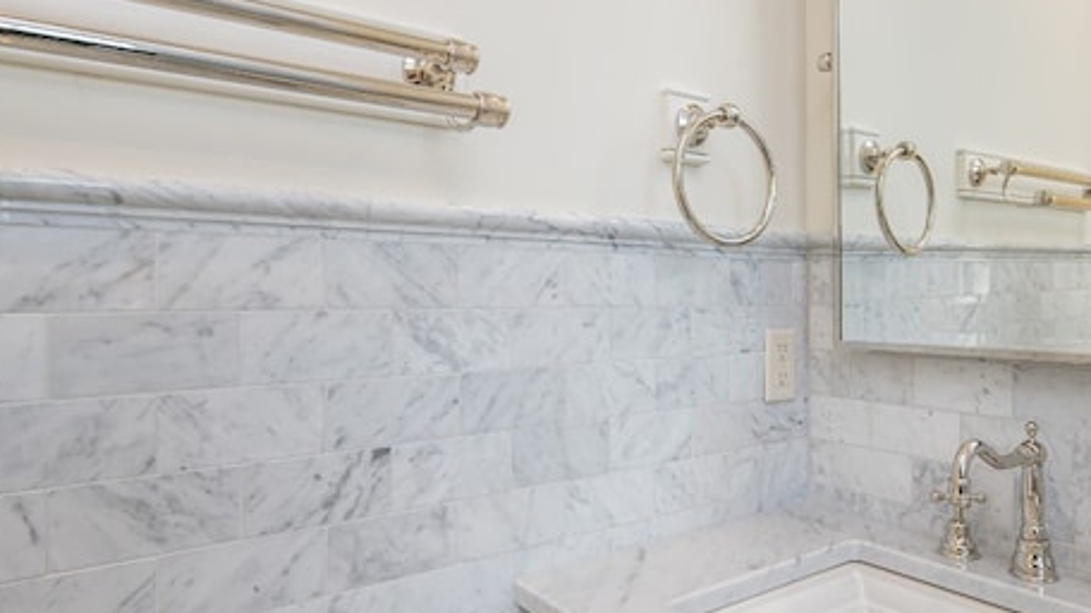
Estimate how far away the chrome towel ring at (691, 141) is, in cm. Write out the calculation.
Edges: (723, 103), (723, 248)
Actual size ≈ 19.7 cm
Size in the image = 248 - 103 = 145 px
Focal length ≈ 740 px
Distance from the camera = focal length * actual size / size in the image = 740 * 19.7 / 145 = 100.5 cm
